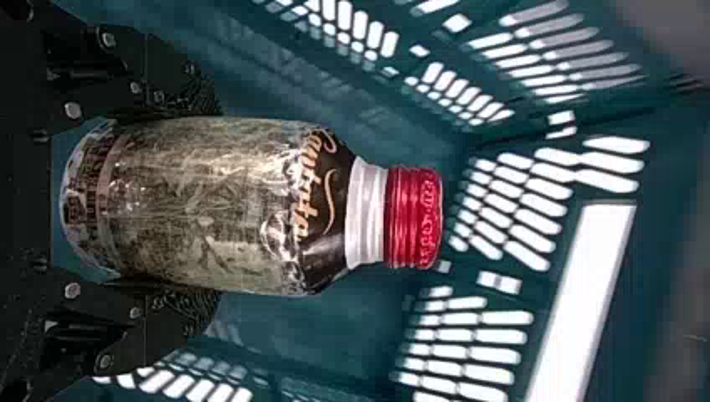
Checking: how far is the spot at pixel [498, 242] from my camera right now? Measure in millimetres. 311 mm.
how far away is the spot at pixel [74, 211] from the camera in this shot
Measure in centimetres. 14.5 cm.
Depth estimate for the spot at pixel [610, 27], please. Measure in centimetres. 19.5 cm.
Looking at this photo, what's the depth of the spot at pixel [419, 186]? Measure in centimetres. 13.3 cm.
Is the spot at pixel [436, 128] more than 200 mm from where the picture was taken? Yep.
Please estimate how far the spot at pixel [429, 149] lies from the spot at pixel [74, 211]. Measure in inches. 12.5 in.
